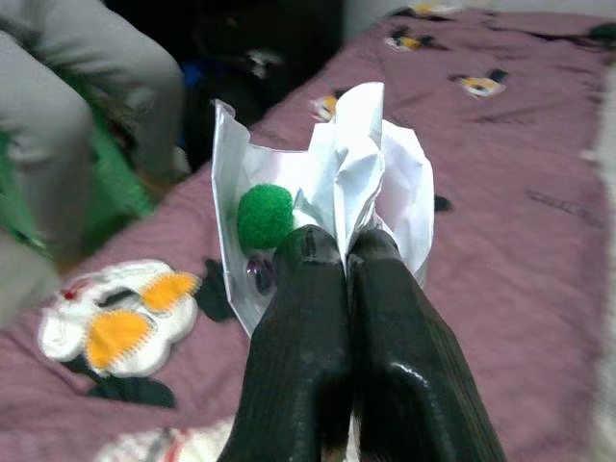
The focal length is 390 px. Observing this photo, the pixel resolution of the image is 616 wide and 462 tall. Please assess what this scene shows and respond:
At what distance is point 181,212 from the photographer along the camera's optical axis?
0.62 metres

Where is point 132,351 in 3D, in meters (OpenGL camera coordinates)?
(-0.192, -0.137, -0.432)

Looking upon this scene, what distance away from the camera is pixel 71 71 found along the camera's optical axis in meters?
0.88

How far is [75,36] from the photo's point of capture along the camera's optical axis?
85.4 cm

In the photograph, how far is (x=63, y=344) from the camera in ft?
1.45

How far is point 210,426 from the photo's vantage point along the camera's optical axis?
1.186 feet

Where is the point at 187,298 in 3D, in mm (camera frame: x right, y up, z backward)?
(-148, -89, -490)

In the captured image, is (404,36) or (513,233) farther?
(404,36)

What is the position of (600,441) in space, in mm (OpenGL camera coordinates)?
(279, -203, -374)

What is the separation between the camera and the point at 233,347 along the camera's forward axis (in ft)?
1.44

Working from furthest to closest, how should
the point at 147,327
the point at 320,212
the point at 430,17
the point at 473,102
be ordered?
the point at 430,17, the point at 473,102, the point at 147,327, the point at 320,212

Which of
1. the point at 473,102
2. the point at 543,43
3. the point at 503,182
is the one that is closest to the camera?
the point at 503,182

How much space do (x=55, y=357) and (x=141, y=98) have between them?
653 millimetres

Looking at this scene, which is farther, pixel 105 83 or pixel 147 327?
pixel 105 83

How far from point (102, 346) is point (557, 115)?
2.947 ft

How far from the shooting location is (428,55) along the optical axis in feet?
3.35

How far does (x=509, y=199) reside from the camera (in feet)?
1.98

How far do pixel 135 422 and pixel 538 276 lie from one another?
18.98 inches

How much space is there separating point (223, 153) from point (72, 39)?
979 mm

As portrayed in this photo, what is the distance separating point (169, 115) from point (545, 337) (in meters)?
0.90

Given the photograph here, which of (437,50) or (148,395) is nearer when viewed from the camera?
(148,395)

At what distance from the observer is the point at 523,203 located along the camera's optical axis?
0.59 meters

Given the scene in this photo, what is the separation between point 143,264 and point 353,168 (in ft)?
1.69
